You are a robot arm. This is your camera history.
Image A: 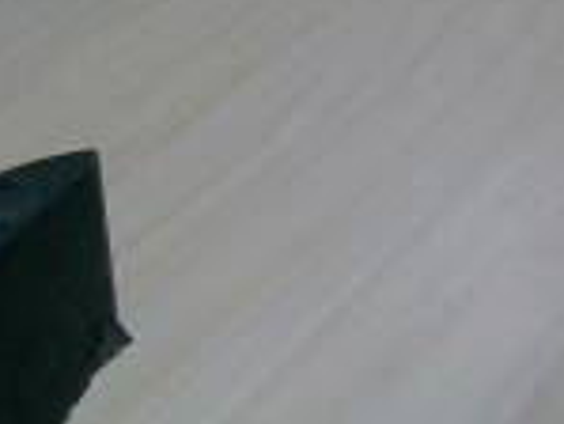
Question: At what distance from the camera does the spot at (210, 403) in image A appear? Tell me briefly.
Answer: Approximately 25 centimeters.

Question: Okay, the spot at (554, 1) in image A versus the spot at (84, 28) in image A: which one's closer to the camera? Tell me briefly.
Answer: Pretty sure it's the spot at (554, 1) in image A.

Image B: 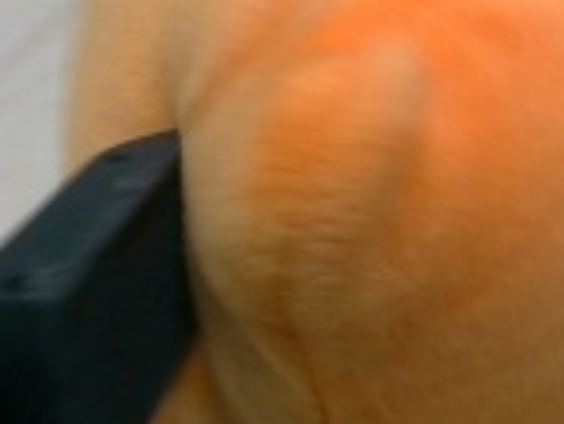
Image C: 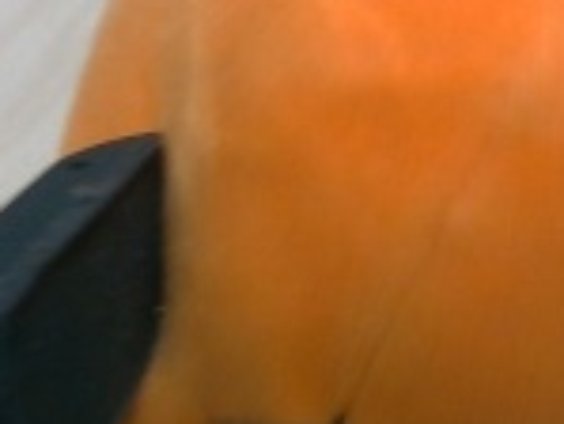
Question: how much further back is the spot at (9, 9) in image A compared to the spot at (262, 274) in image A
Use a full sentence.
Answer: The spot at (9, 9) in image A is 16 centimeters farther back.

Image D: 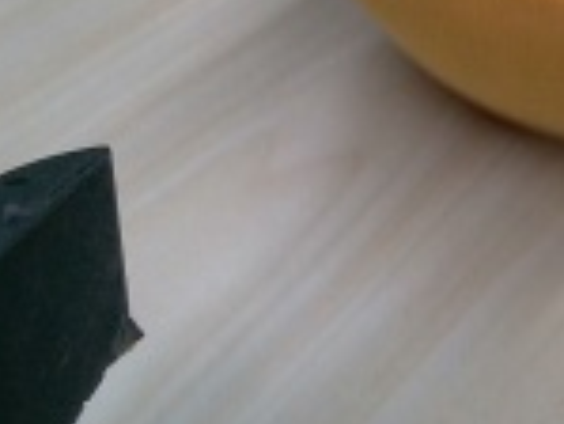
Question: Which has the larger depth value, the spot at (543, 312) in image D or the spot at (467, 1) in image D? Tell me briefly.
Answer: Farther: the spot at (543, 312) in image D

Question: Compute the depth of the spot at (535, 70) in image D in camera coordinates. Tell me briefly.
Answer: I'd say 15 centimeters.

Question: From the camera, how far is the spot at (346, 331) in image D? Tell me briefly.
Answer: Its depth is about 18 centimeters.

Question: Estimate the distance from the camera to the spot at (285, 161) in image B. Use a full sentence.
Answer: The spot at (285, 161) in image B sits about 7 centimeters away.

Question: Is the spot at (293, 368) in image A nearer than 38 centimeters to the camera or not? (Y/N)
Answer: Y

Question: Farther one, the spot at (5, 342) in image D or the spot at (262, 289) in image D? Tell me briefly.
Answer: The spot at (262, 289) in image D is further away.

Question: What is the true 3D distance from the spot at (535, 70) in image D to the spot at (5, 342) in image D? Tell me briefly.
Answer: Looks like 11 centimeters.

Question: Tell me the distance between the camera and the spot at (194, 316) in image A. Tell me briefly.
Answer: 27 centimeters from the camera.

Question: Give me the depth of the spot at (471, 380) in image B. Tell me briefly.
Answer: Looks like 7 centimeters.

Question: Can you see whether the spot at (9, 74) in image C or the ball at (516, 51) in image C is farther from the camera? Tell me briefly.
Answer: The spot at (9, 74) in image C is more distant.

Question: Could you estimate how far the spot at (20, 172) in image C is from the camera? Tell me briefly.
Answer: The depth is 22 centimeters.

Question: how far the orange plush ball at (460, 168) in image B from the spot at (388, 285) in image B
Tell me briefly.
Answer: Best guess: 1 centimeter.

